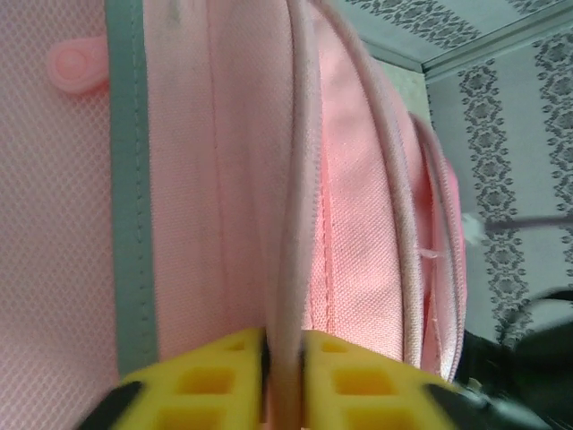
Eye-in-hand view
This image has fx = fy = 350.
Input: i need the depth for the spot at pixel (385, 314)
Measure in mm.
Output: Relative to the camera, the spot at pixel (385, 314) sits at a depth of 111mm.
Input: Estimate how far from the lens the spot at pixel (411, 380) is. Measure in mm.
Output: Seen from the camera, the spot at pixel (411, 380) lies at a depth of 66mm.
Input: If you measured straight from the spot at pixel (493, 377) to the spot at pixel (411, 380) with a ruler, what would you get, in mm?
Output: Going straight from the spot at pixel (493, 377) to the spot at pixel (411, 380) covers 197mm.
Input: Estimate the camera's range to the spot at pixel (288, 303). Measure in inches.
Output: The spot at pixel (288, 303) is at a depth of 3.0in.
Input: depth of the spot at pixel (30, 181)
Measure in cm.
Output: Looking through the camera, the spot at pixel (30, 181) is about 10.5cm away.
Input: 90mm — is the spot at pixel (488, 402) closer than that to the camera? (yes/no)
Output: No.
